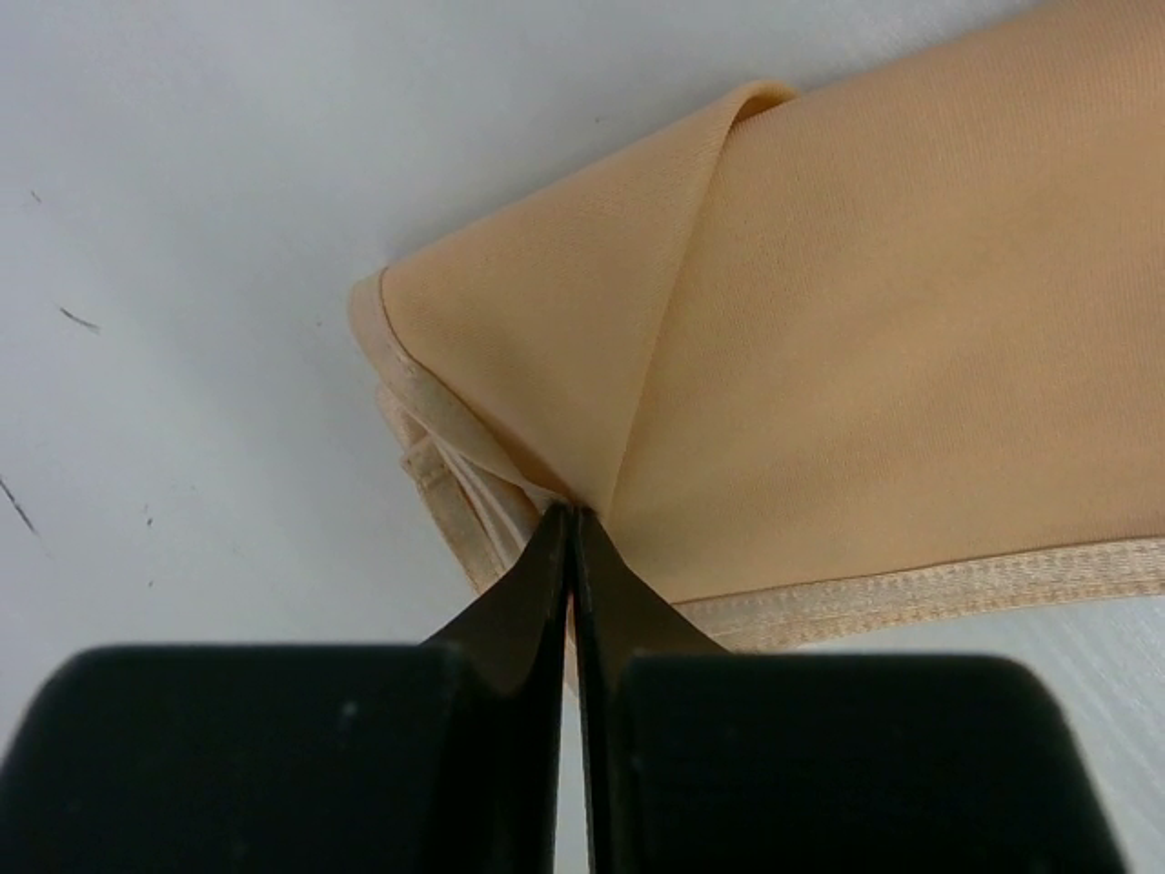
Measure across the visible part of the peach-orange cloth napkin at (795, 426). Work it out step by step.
True size ≈ 11.2 cm
Endpoints: (747, 86), (825, 635)
Size in pixels = √((825 - 747)² + (635 - 86)²) = 555 px
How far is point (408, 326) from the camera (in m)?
0.143
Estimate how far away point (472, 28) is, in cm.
13.7
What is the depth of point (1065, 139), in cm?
11.4
